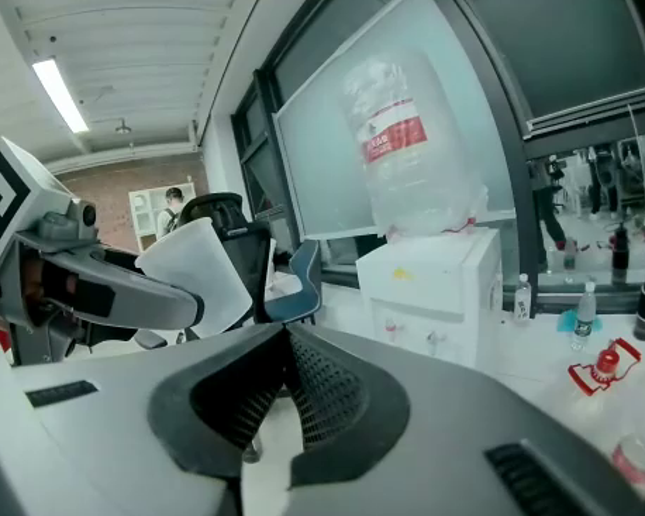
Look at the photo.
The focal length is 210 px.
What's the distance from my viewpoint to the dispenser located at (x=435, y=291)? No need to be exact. 41 cm
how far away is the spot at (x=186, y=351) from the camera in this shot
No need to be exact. 7 cm
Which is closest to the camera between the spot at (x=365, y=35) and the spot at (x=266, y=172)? The spot at (x=365, y=35)
